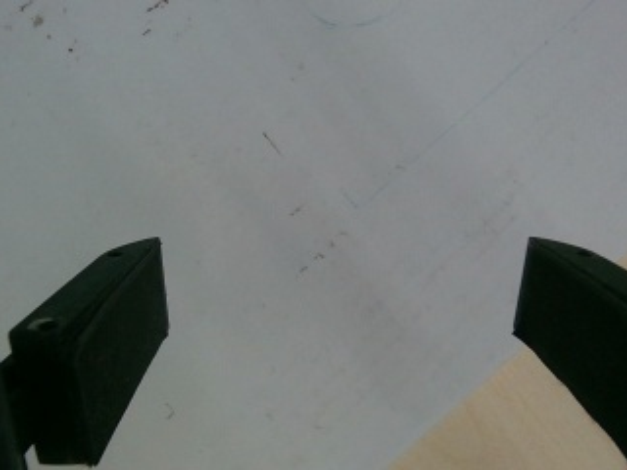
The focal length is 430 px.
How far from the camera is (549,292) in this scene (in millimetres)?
88

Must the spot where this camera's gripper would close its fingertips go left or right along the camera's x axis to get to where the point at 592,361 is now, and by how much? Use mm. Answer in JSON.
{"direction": "right", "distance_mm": 44}

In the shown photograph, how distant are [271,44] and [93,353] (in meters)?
0.207

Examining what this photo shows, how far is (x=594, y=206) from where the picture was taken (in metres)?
0.248

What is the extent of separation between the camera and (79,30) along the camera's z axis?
0.222 m

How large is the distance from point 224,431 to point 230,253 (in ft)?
0.320

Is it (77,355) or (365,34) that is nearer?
(77,355)

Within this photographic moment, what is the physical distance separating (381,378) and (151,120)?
0.189m

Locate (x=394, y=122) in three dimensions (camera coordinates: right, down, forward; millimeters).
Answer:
(45, -63, 238)

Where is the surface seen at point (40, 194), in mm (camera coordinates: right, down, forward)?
(-145, -21, 221)

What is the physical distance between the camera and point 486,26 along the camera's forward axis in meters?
0.243

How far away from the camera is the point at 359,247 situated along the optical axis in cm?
23.6

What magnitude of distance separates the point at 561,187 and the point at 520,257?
47mm

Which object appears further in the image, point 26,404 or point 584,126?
point 584,126

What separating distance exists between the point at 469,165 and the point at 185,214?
6.29 inches

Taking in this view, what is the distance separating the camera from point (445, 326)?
241mm

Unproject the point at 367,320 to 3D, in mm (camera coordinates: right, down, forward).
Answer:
(30, 47, 237)

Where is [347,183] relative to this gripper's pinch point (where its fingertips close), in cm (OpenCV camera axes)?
(1.3, -3.5, 12.3)

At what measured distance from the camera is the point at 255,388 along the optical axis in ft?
0.760

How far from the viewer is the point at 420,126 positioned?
239 millimetres

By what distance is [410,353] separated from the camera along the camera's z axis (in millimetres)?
239

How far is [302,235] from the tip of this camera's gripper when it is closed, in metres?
0.122

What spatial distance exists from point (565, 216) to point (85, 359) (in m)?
0.258

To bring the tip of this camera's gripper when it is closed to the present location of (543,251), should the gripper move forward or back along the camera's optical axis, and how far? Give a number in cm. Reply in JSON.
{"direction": "back", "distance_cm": 2.4}

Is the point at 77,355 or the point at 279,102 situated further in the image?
the point at 279,102
